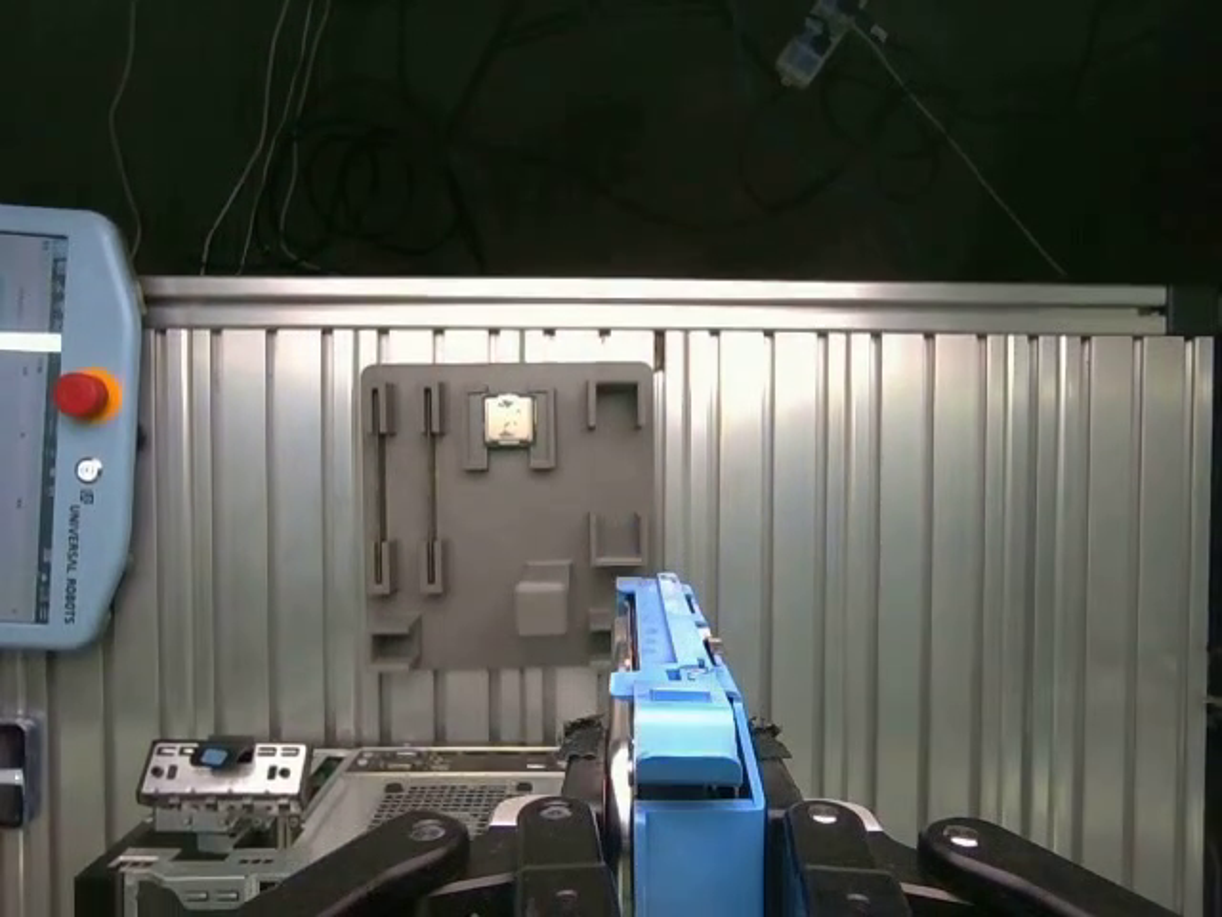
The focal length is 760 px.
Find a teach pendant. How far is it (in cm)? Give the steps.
Location: (58, 480)
Edge pixels: (71, 211), (71, 650)
Span in the image = 650 - 211 = 439 px
Physical span ≈ 29.4 cm
Distance = focal length * physical span / span in the image = 760 * 29.4 / 439 = 50.9 cm
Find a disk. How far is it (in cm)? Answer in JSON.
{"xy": [669, 669], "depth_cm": 15.6}
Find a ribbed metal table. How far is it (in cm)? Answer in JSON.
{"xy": [917, 575], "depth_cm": 55.8}
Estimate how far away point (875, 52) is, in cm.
137.5
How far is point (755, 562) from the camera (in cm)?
55.3
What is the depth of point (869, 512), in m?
0.556
